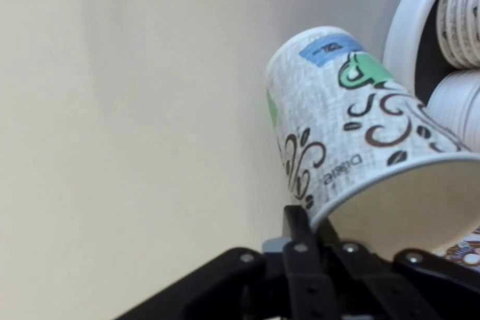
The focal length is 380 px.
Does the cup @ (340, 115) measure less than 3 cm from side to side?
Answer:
No
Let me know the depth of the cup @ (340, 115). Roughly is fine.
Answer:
Roughly 0.16 m
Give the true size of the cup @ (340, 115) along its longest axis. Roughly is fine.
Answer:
Roughly 0.13 m
